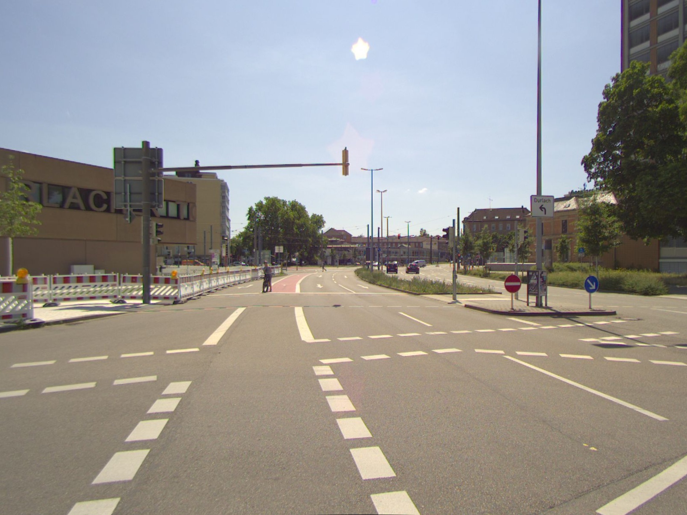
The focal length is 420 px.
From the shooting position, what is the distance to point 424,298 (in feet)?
57.0

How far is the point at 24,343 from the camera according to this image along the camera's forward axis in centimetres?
790

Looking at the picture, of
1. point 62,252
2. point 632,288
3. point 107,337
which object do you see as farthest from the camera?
point 62,252

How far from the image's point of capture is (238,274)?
35.0m

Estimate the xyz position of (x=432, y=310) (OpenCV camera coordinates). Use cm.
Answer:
(278, 161, 1303)

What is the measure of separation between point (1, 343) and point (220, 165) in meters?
10.9

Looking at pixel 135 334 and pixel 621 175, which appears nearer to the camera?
pixel 135 334

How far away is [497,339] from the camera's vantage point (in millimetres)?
8252

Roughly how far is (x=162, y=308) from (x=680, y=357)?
13.5 meters

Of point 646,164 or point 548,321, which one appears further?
point 646,164

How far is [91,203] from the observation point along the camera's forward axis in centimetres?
2828

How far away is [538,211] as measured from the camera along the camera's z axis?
1472 centimetres

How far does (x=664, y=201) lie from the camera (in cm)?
2588

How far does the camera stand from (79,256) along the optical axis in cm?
2753

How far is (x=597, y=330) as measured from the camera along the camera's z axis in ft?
31.6

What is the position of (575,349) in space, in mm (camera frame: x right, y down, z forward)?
(4159, 1582, 7354)

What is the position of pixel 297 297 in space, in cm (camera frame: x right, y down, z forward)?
(-187, 155, 1733)

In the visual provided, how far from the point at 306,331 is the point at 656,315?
11.0m

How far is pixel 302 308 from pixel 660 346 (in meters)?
9.07

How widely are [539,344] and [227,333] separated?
6154mm

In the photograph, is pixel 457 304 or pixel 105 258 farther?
pixel 105 258

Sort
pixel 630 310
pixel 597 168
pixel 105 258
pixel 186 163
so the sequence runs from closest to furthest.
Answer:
pixel 630 310 → pixel 186 163 → pixel 105 258 → pixel 597 168

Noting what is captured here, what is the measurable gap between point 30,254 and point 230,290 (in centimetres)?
1289
